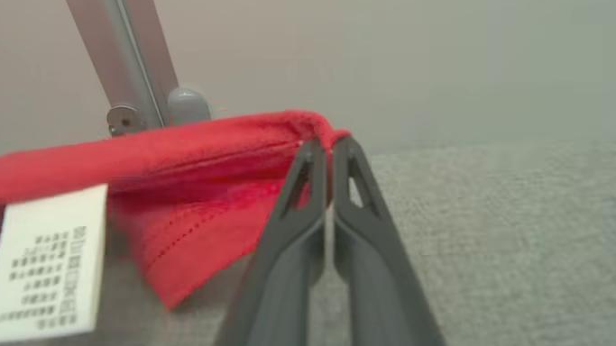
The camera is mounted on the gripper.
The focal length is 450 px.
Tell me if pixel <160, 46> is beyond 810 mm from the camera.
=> no
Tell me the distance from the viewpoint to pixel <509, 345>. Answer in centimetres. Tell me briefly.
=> The range from the camera to pixel <509, 345> is 11.2 cm.
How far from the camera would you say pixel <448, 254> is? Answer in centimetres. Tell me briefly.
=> Relative to the camera, pixel <448, 254> sits at a depth of 13.6 cm.
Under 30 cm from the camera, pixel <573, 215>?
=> yes
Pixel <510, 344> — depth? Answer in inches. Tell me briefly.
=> The camera sees pixel <510, 344> at a depth of 4.4 in.
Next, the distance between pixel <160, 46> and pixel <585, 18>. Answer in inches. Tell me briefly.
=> Pixel <160, 46> and pixel <585, 18> are 15.9 in apart.
